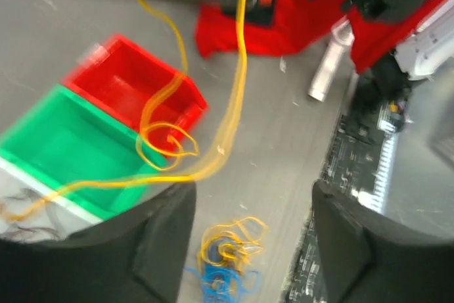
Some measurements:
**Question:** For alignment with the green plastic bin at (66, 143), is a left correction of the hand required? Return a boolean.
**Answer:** true

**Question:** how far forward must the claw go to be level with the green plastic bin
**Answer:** 21.5 cm

